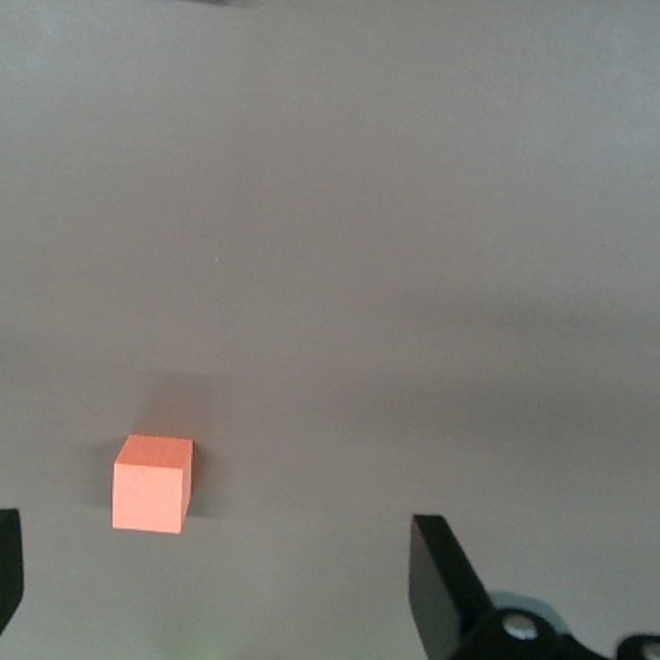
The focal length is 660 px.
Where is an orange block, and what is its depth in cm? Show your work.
Position in the image: (152, 469)
Opposite edges: (148, 529), (156, 437)
Size in the image = √((156 - 148)² + (529 - 437)²) = 92 px
Physical size ≈ 8.0 cm
Distance = focal length × physical size / size in the image = 660 × 8.0 / 92 = 57.4 cm
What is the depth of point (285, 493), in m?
0.63
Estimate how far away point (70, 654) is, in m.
0.68
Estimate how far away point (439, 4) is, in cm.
52.6
